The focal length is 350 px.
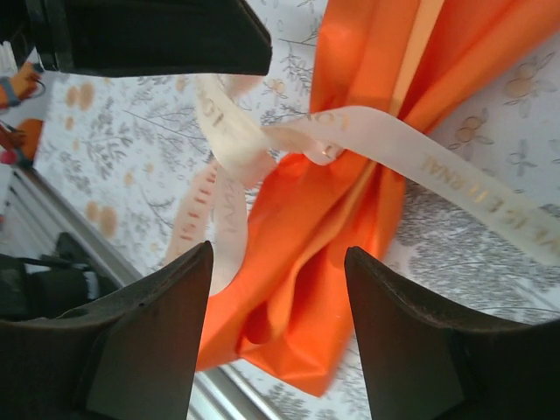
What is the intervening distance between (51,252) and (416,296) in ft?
1.888

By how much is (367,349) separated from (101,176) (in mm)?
434

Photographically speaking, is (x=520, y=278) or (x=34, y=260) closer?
(x=520, y=278)

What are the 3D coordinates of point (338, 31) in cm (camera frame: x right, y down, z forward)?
(3.4, -10.8, 20.9)

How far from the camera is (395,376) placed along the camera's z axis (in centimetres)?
8.3

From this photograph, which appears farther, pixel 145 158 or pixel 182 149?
pixel 145 158

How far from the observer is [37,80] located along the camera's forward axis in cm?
56.2

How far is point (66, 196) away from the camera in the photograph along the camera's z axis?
0.494 metres

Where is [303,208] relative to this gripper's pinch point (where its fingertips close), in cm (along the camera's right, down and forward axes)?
(1.4, -1.9, 5.0)

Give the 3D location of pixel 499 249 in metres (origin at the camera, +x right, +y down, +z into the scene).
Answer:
(0.130, 0.025, 0.204)

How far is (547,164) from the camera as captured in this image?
19.2 cm

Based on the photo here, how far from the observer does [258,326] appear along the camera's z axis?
0.214m

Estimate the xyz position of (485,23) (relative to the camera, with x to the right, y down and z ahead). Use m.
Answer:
(0.103, -0.094, 0.172)

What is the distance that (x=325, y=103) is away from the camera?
0.730 ft

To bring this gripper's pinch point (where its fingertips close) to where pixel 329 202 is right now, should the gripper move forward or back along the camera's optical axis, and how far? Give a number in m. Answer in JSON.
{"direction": "forward", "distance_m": 0.043}

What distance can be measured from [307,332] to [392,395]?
0.153m

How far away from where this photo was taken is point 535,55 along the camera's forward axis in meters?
0.197

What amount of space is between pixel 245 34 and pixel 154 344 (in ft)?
0.386

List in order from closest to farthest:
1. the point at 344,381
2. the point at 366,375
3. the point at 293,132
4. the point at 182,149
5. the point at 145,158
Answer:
the point at 366,375
the point at 293,132
the point at 344,381
the point at 182,149
the point at 145,158

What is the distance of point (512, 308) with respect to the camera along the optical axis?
0.200 m

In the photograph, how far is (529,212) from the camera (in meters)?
0.196

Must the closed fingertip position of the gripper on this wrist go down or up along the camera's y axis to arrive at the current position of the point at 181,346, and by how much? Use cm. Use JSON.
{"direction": "down", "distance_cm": 2.3}

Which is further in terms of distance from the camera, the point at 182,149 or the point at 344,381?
the point at 182,149

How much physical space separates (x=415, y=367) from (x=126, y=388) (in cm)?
6.0

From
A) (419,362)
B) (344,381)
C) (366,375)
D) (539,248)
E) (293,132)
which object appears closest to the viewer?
(419,362)

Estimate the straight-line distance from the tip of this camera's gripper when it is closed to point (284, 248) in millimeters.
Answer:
52

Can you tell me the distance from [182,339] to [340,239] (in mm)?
120
